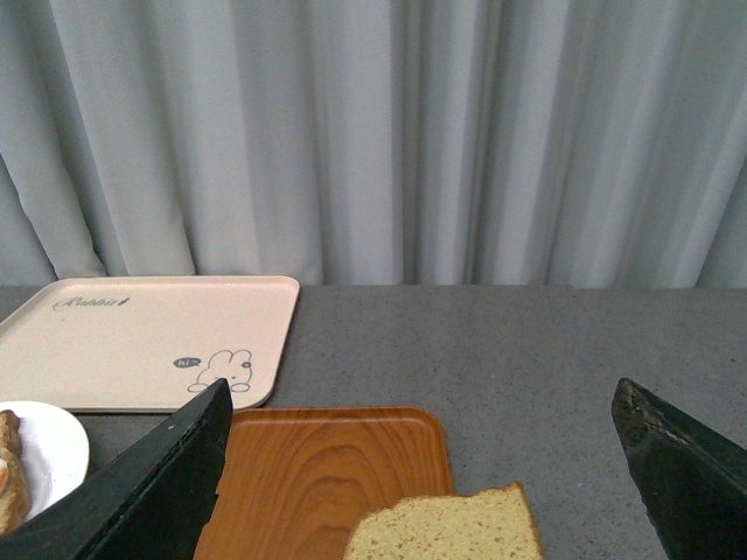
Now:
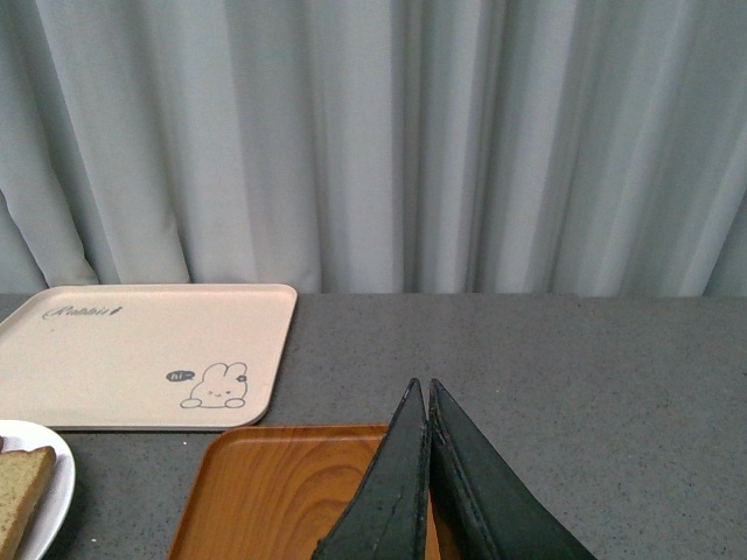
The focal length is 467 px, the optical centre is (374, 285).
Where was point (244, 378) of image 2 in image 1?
[249, 364]
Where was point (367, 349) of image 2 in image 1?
[367, 337]
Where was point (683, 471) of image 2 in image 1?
hidden
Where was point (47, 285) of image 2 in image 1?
[57, 277]
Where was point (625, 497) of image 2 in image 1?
[614, 474]
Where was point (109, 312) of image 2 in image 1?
[117, 302]
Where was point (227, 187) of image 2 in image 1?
[231, 181]
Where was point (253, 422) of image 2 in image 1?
[258, 405]
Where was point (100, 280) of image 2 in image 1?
[108, 272]
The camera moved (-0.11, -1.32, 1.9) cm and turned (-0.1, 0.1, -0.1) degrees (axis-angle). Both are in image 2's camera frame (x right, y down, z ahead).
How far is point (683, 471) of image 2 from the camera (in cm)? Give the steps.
Same point in image 1: hidden, so can't triangulate
Depth by eye ~ 41.7 cm
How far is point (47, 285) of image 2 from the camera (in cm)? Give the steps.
Same point in image 1: (57, 277)
Lens distortion: small
Corrected for the turn = (57, 277) rotated by (0.1, -0.1, 0.1) degrees = (56, 276)
Shift in x = 56 - 47 = 9 px, too small to triangulate
Depth by eye ~ 67.9 cm
